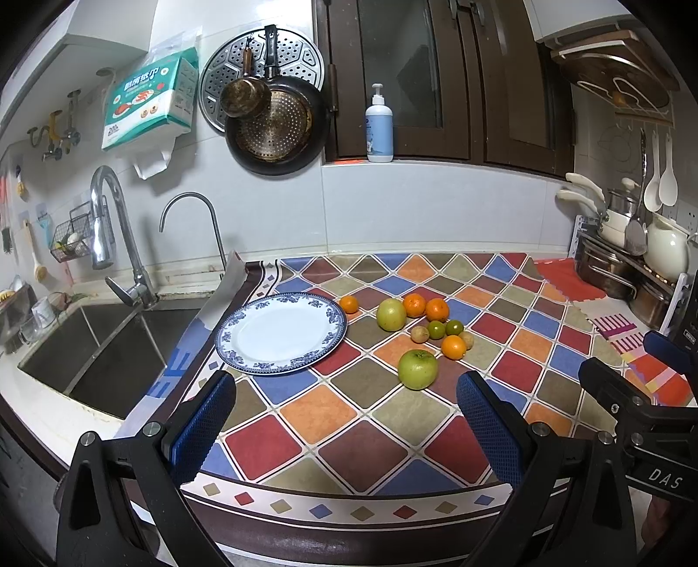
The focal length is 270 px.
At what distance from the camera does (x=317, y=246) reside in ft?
2.06

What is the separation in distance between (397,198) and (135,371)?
0.66 meters

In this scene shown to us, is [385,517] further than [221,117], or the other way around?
[221,117]

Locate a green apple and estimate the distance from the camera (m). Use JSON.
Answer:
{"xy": [418, 369], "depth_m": 0.300}

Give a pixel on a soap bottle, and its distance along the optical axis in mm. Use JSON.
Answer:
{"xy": [378, 127], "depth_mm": 493}

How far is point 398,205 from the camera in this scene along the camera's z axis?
57.8 centimetres

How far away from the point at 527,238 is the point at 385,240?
0.41 metres

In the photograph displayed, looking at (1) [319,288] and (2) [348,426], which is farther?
(1) [319,288]

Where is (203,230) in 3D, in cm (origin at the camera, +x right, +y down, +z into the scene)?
(-36.1, -16.9, 60.0)

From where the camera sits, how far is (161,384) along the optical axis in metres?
0.35

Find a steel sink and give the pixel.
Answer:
(96, 349)

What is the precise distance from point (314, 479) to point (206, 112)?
0.71m

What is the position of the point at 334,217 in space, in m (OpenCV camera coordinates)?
(-0.025, -0.179, 0.593)

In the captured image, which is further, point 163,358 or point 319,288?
point 319,288

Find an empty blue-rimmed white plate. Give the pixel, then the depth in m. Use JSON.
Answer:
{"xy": [239, 349], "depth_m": 0.394}

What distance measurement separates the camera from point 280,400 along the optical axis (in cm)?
31.2

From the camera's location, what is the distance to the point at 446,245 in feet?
2.04

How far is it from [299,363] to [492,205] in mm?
574

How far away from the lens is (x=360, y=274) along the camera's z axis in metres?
0.61

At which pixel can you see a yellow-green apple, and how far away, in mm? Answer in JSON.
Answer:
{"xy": [391, 314], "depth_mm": 410}

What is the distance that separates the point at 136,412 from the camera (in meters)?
0.27

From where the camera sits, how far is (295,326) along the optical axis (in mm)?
447
